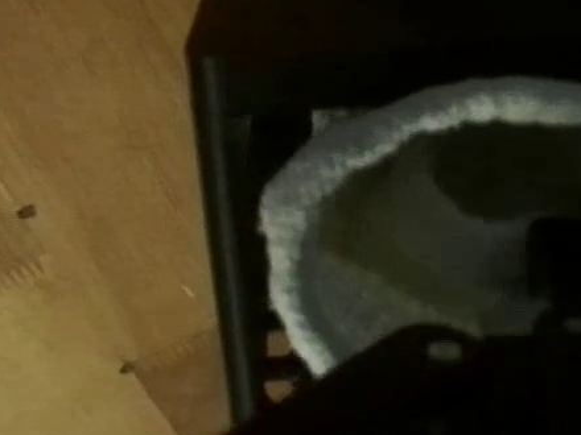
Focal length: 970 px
What's the camera depth reading for the spot at pixel (3, 83)? -> 30 cm.
Say the depth of the spot at pixel (136, 137). -> 30 cm.
Find the pale cloth and give the pixel. -> (400, 231)
